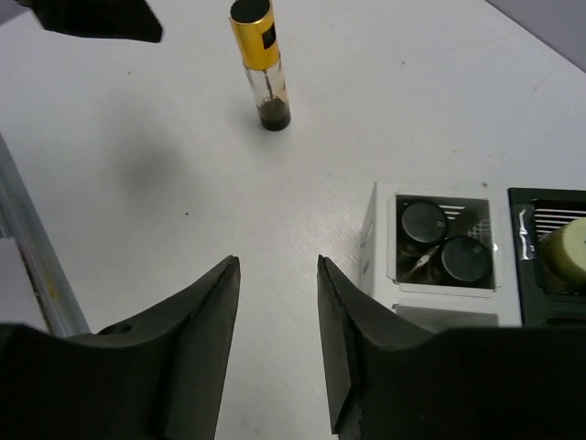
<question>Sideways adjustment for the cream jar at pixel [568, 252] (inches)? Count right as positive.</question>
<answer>8.4</answer>
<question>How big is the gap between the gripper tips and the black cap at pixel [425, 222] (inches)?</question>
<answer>7.0</answer>
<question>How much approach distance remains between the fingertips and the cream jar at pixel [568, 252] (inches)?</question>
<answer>2.9</answer>
